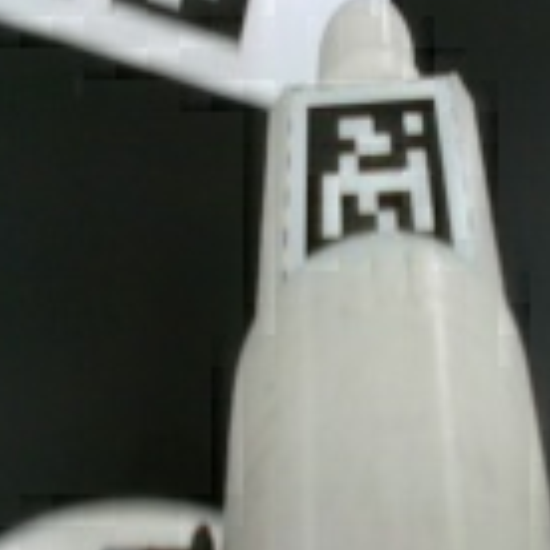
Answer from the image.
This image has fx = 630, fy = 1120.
Q: How far from the camera would you say point (173, 261) is?
A: roughly 20.2 cm
Q: Tell me the distance from the camera to point (257, 81).
A: roughly 21.8 cm
Q: Tell me the distance from the viewpoint to point (97, 276).
A: roughly 20.2 cm
Q: Who is nearer to the camera, point (181, 9) or point (41, 412)?
A: point (41, 412)
Q: Say the depth of point (484, 5).
A: roughly 22.2 cm
Q: Please report the distance between the lens and point (185, 57).
A: roughly 22.2 cm
Q: Give an estimate of the distance between point (97, 276) and point (181, 9).
A: roughly 6.2 cm
